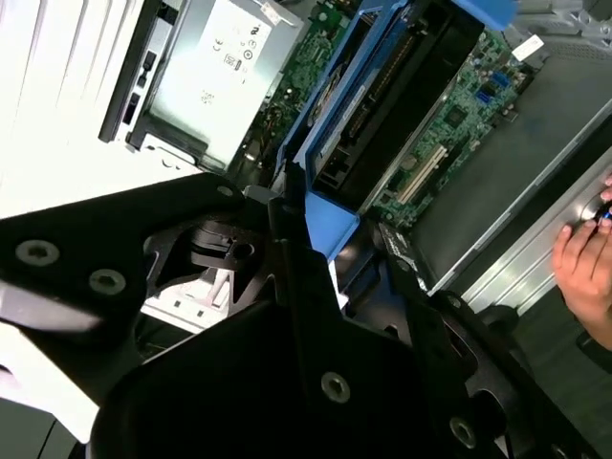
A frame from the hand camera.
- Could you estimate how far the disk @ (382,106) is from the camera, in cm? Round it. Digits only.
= 13
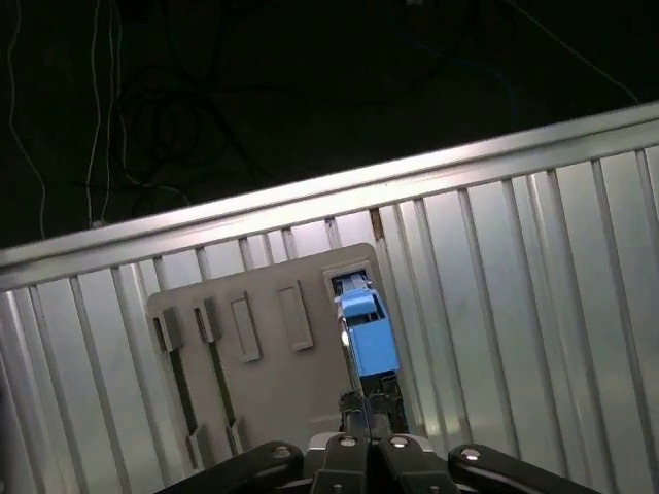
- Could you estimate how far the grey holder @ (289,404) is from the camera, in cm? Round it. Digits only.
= 36
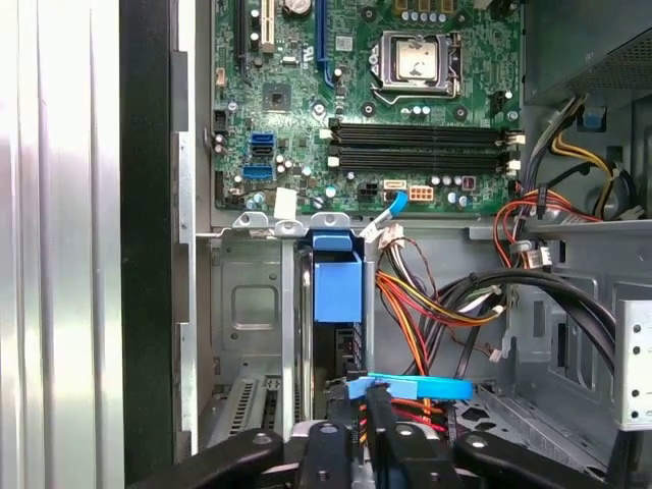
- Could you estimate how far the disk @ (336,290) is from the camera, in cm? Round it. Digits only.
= 18
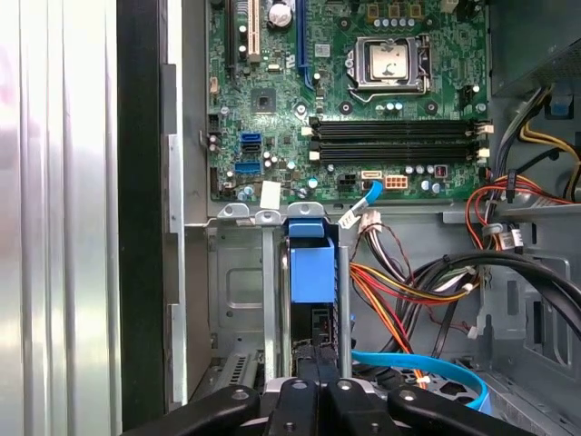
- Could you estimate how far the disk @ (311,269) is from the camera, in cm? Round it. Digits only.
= 17
